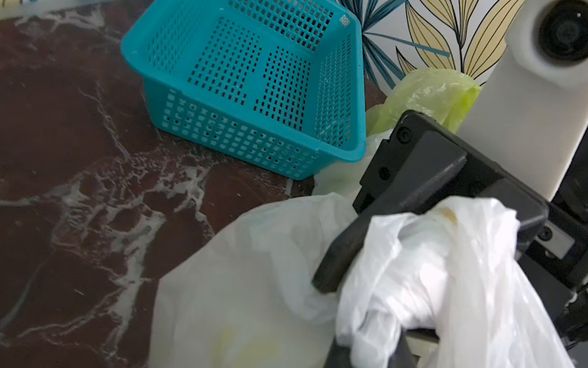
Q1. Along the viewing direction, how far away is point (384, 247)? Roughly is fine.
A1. Roughly 9 cm from the viewpoint.

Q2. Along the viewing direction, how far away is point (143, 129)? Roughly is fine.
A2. Roughly 43 cm from the viewpoint.

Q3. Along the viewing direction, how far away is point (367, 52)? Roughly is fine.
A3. Roughly 73 cm from the viewpoint.

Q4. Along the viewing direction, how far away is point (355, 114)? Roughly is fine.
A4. Roughly 44 cm from the viewpoint.

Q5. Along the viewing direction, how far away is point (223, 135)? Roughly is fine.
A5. Roughly 41 cm from the viewpoint.

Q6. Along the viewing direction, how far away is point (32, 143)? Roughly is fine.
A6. Roughly 38 cm from the viewpoint.

